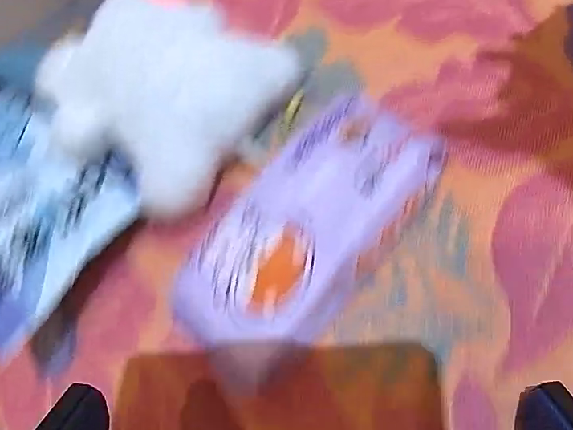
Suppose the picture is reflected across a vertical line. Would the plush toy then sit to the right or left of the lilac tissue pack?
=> right
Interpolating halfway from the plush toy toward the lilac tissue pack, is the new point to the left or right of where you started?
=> right
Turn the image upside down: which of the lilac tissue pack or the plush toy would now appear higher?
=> the lilac tissue pack
